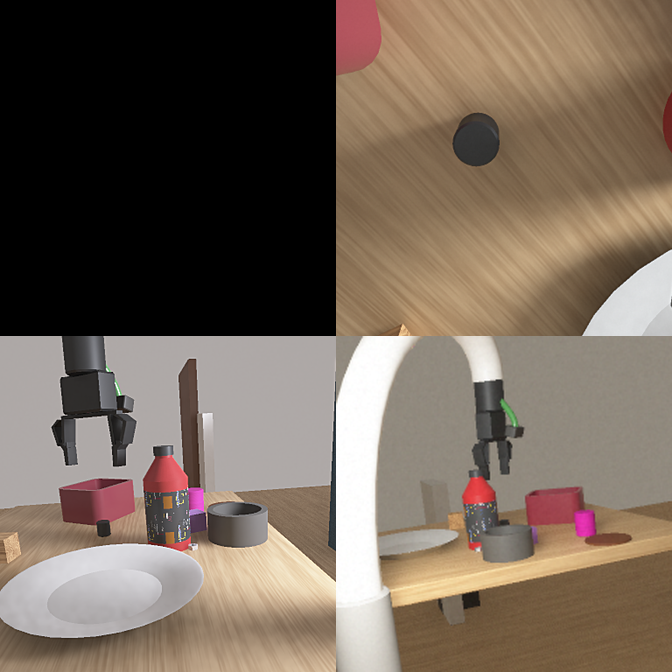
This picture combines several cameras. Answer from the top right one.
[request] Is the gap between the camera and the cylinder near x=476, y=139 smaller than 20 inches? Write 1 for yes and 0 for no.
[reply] 1
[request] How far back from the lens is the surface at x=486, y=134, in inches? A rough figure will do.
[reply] 7 inches
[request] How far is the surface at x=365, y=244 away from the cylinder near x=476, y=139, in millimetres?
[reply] 105 millimetres
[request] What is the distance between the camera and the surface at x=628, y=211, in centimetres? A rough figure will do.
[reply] 23 centimetres
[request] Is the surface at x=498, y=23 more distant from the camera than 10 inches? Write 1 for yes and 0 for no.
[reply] 0
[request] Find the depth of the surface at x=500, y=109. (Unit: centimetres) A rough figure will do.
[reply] 21 centimetres
